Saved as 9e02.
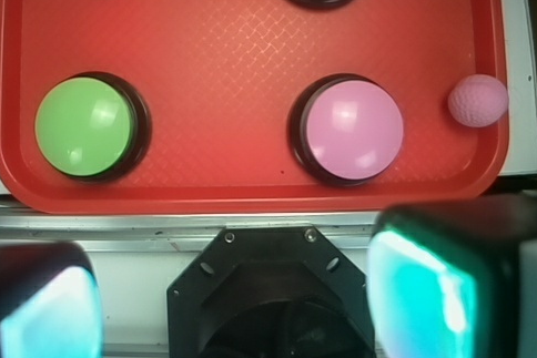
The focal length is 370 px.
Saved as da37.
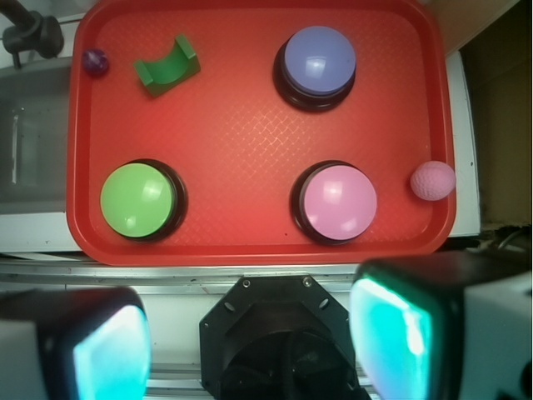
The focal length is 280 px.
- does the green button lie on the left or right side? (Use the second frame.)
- left
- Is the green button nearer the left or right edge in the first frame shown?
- left
